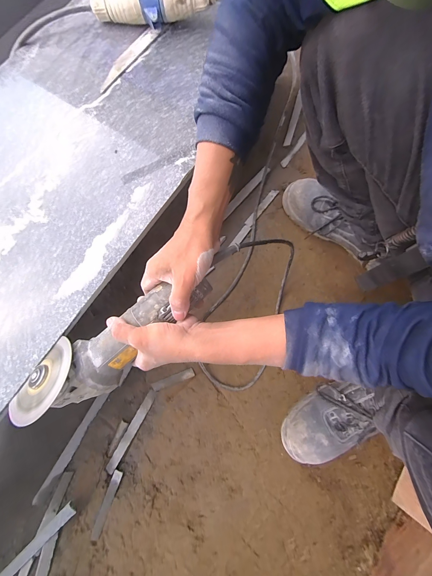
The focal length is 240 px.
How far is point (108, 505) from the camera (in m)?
0.476
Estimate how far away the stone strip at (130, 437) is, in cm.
50.3
